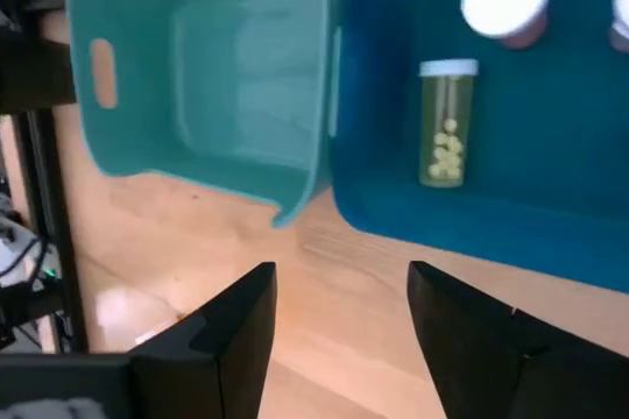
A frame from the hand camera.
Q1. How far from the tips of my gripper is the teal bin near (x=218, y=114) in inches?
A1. 8.8

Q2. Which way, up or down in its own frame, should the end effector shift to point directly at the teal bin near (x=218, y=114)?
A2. up

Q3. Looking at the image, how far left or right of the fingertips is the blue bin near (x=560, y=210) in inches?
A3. right: 4.6

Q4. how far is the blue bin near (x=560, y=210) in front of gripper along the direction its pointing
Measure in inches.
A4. 3.0

